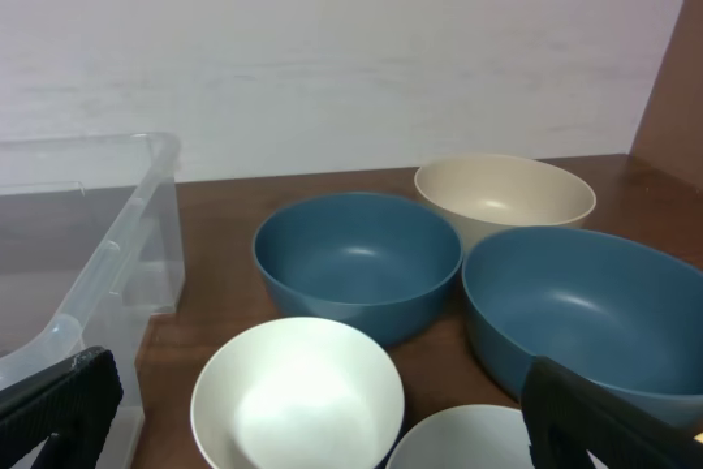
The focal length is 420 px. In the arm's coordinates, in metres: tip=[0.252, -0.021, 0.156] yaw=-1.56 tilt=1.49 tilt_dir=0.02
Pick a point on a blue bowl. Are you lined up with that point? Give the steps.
Blue bowl: pixel (359, 253)
Where the gripper would land if lowered straight down: below the picture
Offset right in the picture ~ 0.030 m
Offset up in the picture ~ 0.288 m
Picture right, in the arm's axes = (cos(yaw), sin(yaw)) = (cos(-1.56), sin(-1.56)) = (0.011, -1.000)
Picture up, in the arm's axes = (-sin(yaw), cos(yaw)) = (1.000, 0.011)
Move = offset right * picture right + offset up * picture up = 0.030 * (0.011, -1.000) + 0.288 * (1.000, 0.011) = (0.288, -0.027) m
Goal = tip + move = (0.252, -0.021) + (0.288, -0.027) = (0.540, -0.048) m
Length of the move = sqrt(0.288**2 + (-0.027)**2) = 0.289 m
Lined up (within 0.02 m)? 0.289 >= 0.02, so no
